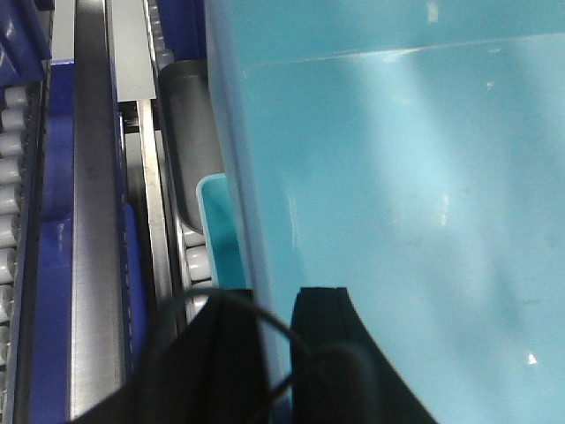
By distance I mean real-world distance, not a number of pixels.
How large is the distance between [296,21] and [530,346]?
19.0cm

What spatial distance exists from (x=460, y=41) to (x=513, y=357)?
0.522ft

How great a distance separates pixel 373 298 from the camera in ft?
0.689

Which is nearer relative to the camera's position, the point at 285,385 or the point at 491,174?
the point at 285,385

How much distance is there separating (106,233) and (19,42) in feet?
0.832

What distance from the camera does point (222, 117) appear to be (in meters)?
0.173

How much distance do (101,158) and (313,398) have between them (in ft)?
1.260

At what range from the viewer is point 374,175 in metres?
0.212

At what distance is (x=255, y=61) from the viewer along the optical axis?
0.751 ft

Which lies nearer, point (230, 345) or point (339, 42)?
point (230, 345)

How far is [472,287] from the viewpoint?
0.695ft

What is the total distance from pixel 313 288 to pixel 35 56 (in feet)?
1.651

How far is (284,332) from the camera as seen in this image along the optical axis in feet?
0.279

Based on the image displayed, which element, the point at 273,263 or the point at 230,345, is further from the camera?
the point at 273,263

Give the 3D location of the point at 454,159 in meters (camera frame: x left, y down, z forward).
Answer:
(-0.090, -0.017, 0.218)

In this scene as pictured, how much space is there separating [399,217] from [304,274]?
5.3 centimetres

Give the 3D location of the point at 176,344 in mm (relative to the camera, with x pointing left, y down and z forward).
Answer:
(19, 29, 85)

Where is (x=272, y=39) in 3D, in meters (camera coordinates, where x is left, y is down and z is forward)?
(0.000, -0.076, 0.217)

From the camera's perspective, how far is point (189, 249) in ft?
1.426

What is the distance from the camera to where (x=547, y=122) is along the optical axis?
0.234 meters

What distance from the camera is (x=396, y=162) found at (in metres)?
0.215
